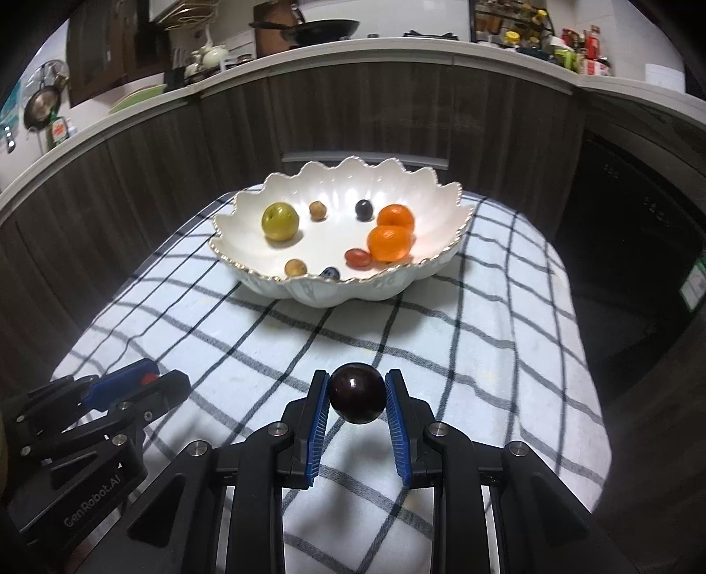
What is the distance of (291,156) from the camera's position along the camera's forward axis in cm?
86.4

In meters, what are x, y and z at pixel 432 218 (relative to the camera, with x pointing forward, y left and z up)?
(0.306, -0.091, 0.103)

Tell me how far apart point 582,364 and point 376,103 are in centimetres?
81.9

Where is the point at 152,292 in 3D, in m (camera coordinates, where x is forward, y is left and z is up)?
(0.292, 0.275, 0.016)

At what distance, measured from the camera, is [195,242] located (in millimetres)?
364

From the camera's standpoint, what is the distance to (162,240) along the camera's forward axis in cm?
84.5

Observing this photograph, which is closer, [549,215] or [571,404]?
[571,404]

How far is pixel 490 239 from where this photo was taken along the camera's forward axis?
31.6 centimetres

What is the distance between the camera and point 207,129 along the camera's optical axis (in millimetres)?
835

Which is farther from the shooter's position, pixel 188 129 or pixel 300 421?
pixel 188 129

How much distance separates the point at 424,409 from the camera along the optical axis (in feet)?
0.305

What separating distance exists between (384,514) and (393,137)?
0.878 meters

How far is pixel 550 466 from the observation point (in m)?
0.127

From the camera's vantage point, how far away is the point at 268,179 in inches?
13.65

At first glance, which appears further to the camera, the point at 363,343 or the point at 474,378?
the point at 363,343

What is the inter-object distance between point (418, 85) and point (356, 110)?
211mm

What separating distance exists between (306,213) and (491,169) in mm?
638
